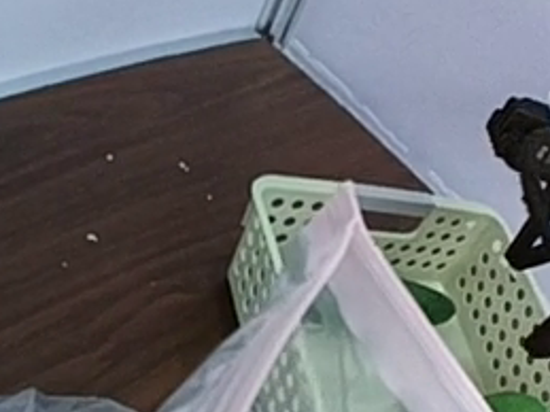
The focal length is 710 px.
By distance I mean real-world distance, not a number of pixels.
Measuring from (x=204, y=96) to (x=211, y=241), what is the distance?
0.582 ft

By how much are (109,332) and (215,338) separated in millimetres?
70

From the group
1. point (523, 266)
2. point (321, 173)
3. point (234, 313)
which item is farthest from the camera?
point (321, 173)

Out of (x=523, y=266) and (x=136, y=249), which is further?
(x=136, y=249)

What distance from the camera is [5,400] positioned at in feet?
1.189

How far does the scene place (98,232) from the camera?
48.2cm

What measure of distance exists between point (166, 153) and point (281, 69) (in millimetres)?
209

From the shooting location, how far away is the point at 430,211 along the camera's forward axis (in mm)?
506

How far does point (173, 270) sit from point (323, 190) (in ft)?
0.380

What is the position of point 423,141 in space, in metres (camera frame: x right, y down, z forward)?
(0.152, -0.068, 0.724)

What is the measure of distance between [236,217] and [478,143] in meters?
0.279

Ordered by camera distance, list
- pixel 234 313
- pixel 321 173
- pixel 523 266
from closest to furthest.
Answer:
1. pixel 523 266
2. pixel 234 313
3. pixel 321 173

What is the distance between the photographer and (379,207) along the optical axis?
48.9cm

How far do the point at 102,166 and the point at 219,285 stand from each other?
132 mm

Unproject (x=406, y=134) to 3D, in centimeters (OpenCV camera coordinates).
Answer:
(13.7, -7.5, 73.7)

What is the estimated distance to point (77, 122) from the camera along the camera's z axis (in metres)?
0.557

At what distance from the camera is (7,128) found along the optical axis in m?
0.524

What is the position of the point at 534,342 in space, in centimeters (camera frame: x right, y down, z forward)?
(13.7, 6.6, 35.6)

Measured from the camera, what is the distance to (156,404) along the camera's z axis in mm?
404

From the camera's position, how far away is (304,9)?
776 mm

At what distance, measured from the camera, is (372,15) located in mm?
723

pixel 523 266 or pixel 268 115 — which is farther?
pixel 268 115
